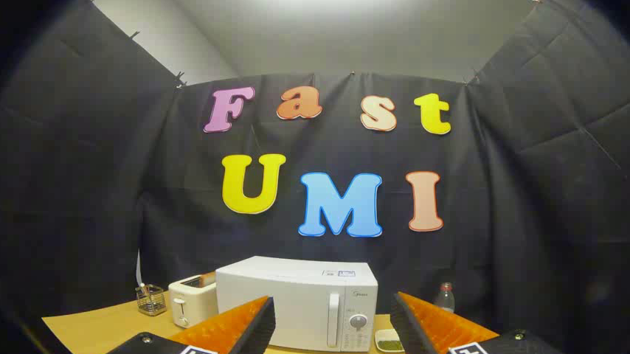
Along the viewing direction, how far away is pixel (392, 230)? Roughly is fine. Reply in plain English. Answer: Looking through the camera, pixel (392, 230) is about 932 mm away.
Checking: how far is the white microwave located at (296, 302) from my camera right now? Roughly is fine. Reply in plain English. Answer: Measured from the camera, the white microwave located at (296, 302) is 476 mm away.
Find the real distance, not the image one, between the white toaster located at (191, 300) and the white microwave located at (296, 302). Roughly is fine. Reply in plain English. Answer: The distance of the white toaster located at (191, 300) from the white microwave located at (296, 302) is about 297 mm.
